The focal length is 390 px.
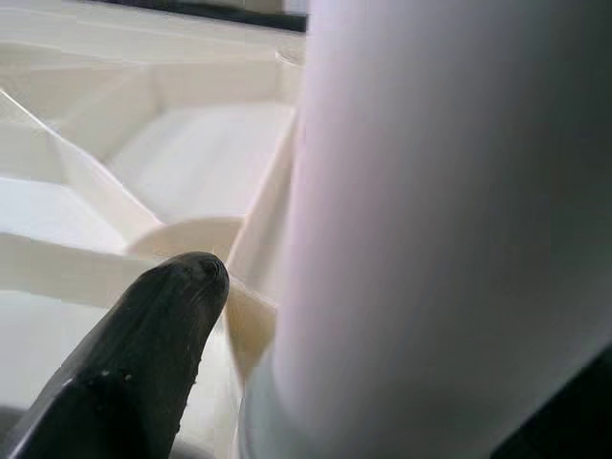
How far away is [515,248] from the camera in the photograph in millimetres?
50

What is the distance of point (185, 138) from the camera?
0.270 metres

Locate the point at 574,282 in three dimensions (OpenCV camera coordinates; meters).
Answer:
(0.038, 0.008, 0.055)

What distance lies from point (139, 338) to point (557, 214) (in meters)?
0.062

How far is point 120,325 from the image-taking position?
0.206ft

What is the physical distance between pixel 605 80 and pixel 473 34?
0.014 metres

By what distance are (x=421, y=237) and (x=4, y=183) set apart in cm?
21.0

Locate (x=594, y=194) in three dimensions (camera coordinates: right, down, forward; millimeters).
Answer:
(34, -4, 45)

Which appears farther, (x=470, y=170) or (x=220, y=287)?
(x=220, y=287)

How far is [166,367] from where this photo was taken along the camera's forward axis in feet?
0.206

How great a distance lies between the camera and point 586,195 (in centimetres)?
4.5

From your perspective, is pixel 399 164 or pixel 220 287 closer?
pixel 399 164

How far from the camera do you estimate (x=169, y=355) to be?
0.064 m

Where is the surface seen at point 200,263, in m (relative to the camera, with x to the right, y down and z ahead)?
(-0.023, 0.008, 0.084)

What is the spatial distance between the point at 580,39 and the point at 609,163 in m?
0.013

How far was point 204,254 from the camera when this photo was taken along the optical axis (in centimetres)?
9.2

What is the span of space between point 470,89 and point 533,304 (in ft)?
0.106

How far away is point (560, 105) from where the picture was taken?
4.2 cm

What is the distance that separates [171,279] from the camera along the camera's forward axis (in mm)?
75

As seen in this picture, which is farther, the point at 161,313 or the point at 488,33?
the point at 161,313

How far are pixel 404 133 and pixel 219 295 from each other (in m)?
0.054
